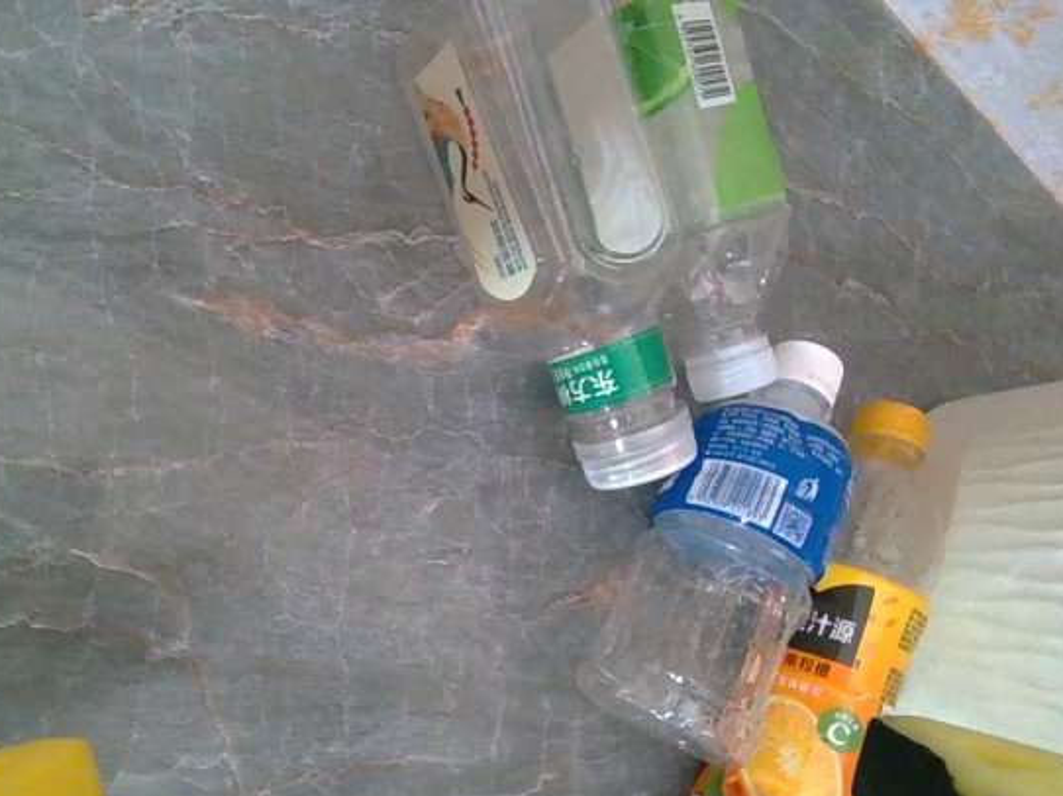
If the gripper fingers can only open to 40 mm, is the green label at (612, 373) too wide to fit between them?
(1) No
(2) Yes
(1)

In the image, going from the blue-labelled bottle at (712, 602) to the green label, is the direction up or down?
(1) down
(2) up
(2)

